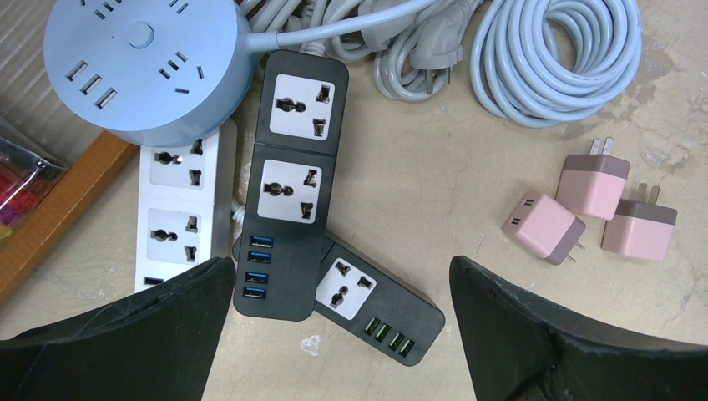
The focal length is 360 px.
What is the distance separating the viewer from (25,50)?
0.787ft

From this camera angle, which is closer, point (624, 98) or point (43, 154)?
point (43, 154)

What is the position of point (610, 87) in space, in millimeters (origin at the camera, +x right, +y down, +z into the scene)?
(175, -81, 248)

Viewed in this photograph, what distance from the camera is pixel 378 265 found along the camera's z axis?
27.3cm

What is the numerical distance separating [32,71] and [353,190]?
233 millimetres

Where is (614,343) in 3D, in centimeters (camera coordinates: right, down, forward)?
(4.4, 2.4, 6.1)

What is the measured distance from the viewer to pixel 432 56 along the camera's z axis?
0.227m

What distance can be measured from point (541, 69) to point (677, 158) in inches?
7.03

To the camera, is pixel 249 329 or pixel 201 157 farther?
pixel 249 329

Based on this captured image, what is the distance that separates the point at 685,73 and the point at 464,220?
230mm

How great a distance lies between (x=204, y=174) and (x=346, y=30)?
0.122m

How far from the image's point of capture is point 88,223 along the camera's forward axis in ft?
0.840

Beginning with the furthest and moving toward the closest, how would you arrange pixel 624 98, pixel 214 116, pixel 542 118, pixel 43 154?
pixel 624 98, pixel 542 118, pixel 43 154, pixel 214 116

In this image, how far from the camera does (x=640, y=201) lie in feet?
0.922

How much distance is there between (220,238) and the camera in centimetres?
24.4

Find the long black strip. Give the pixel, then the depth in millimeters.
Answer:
(293, 183), 212 millimeters

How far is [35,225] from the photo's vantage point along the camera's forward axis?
0.231 metres

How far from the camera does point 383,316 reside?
0.257m
